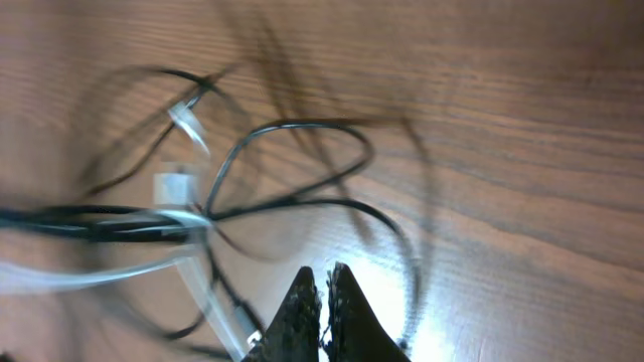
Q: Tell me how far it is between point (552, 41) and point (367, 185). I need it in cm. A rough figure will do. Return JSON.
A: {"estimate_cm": 14}
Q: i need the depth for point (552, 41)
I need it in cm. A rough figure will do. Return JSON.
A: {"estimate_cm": 19}
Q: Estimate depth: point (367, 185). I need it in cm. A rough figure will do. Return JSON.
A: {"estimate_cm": 24}
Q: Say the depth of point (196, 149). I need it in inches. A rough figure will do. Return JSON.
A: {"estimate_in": 12}
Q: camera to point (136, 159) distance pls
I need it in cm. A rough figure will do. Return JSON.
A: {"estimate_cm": 36}
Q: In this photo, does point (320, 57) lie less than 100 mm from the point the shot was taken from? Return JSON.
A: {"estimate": false}
